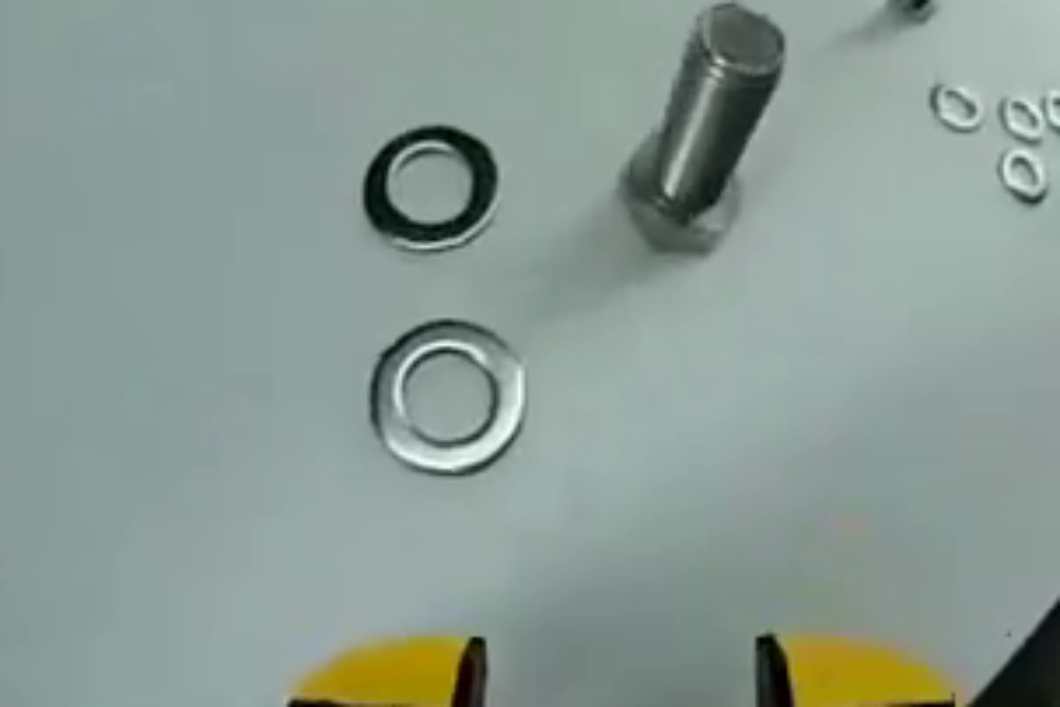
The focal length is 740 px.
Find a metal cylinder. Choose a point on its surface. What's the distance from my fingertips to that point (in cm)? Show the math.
Where the fingertips would meet: at (596, 596), depth ≈ 12.4 cm
Metal cylinder: at (729, 71), depth ≈ 13.4 cm
Ahead = object depth - fingertip depth = 13.4 - 12.4 = 1.0 cm
Right of the fingertips ≈ 2.5 cm
Down from the fingertips ≈ -9.6 cm
Total distance = sqrt(ahead^2 + right^2 + down^2) = sqrt(1.0^2 + 2.5^2 + (-9.6)^2) = 10.0 cm
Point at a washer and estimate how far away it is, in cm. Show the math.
Pixel: (449, 337)
Edge pixels: (372, 399), (526, 399)
Apparent size = 526 - 372 = 154 px
Actual size ≈ 3.7 cm
Depth = focal length * actual size / apparent size = 740 * 3.7 / 154 = 17.8 cm
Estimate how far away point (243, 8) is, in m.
0.201
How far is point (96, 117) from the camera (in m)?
0.183
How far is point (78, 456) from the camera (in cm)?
15.2
